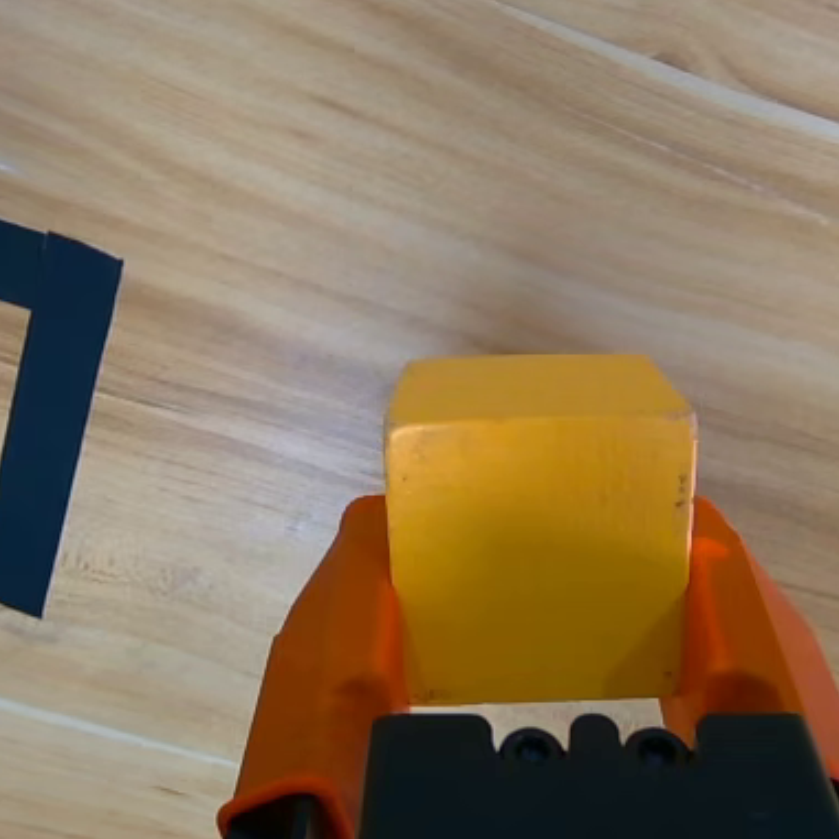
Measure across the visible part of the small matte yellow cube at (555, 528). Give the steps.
True size ≈ 3.8 cm
Edges: (389, 532), (689, 526)
Size in the image = √((689 − 389)² + (532 − 526)²) = 300 px
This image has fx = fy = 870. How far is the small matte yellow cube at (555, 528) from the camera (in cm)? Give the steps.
Depth = focal length × true size / size in the image = 870 × 3.8 / 300 = 11.0 cm
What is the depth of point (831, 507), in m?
0.24
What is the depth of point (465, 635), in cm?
11.6
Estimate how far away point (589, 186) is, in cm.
21.6
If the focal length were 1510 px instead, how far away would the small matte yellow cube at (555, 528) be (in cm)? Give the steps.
Depth = focal length × true size / size in the image = 1510 × 3.8 / 300 = 19.1 cm
